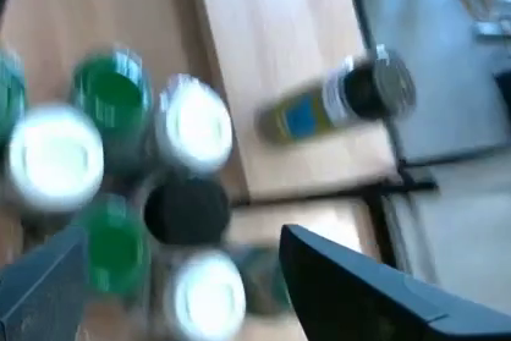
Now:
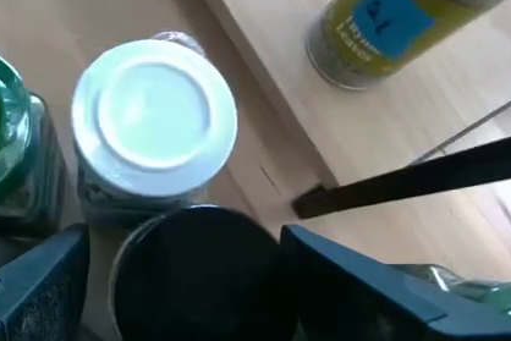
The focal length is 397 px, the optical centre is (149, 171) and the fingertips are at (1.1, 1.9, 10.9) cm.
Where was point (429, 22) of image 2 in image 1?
[318, 125]
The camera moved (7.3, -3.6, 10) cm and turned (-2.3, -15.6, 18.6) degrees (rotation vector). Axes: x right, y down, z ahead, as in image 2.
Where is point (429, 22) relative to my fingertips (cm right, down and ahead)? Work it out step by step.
Match in image 1: (318, 125)
Lens distortion: small
Without the rotation = (318, 125) rotated by (2.3, 15.6, -18.6) degrees = (434, 19)
Shift in x = 434 - 429 = 5 px, too small to triangulate
Depth ≈ 13.4 cm
Right of the camera ≈ 9.6 cm
Down from the camera ≈ -5.1 cm
From the fingertips = (right, down, depth) - fingertips = (9.6, -5.1, 13.4) - (1.1, 1.9, 10.9) = (8.5, -7.0, 2.5) cm
Between the fingers? no
